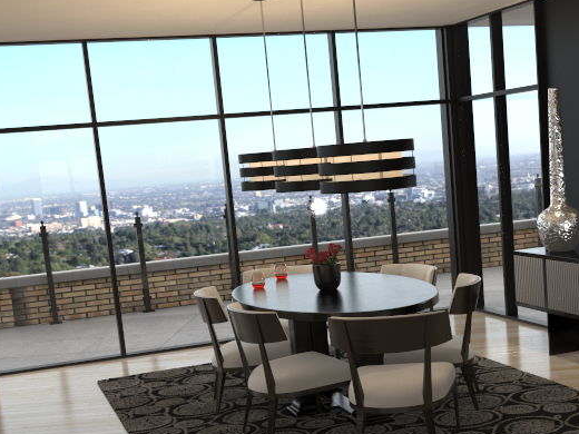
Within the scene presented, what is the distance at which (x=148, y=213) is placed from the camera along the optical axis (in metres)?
8.84

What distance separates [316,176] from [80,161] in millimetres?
3185

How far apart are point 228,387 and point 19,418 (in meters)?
1.46

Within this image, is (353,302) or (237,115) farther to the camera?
(237,115)

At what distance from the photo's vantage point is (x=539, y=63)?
26.5 ft

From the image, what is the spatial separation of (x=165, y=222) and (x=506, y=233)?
3.06 meters

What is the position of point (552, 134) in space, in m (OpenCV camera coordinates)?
(1.96, -0.62, 7.29)

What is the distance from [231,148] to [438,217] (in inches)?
84.5

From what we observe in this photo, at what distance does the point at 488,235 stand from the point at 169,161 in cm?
301

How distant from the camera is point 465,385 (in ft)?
21.3

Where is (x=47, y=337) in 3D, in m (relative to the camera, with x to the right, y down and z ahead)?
(-2.09, 1.05, 8.63)

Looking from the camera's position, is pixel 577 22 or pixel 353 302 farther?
pixel 577 22

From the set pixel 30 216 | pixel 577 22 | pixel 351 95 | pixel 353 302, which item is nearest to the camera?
pixel 353 302

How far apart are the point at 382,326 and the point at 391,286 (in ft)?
4.41

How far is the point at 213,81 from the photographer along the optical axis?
29.4ft

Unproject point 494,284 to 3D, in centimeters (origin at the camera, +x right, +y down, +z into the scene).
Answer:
(194, 63, 917)

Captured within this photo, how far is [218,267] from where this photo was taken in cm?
902

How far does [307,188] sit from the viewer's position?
20.0 ft

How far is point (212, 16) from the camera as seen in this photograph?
7.82 meters

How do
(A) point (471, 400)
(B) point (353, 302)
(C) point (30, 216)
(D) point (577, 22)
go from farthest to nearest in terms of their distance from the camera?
(C) point (30, 216), (D) point (577, 22), (A) point (471, 400), (B) point (353, 302)

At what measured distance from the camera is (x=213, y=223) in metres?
9.00

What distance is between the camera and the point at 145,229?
29.0ft

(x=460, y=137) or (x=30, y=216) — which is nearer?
(x=30, y=216)
